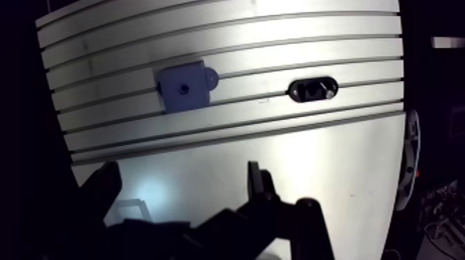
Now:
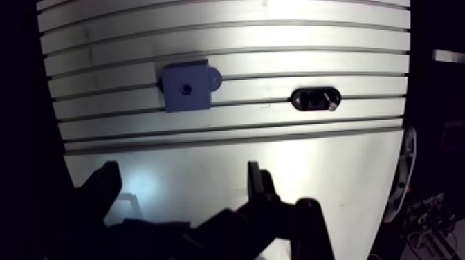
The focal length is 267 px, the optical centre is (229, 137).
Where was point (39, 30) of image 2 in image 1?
[39, 46]
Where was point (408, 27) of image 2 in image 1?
[397, 10]
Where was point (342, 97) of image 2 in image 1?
[340, 86]
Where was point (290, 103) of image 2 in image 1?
[288, 96]
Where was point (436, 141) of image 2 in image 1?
[444, 129]
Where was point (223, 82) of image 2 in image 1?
[220, 81]
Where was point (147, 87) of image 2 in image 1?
[146, 92]
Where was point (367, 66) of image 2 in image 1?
[360, 53]
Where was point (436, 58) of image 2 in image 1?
[435, 45]
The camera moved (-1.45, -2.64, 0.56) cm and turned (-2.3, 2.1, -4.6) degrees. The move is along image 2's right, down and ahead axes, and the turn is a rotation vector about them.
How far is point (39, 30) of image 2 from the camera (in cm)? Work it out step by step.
In image 1: (39, 46)
Lens distortion: too large to triangulate
Estimated depth ≈ 42.4 cm
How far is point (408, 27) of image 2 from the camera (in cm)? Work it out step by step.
In image 1: (397, 10)
Lens distortion: too large to triangulate
Estimated depth ≈ 44.3 cm
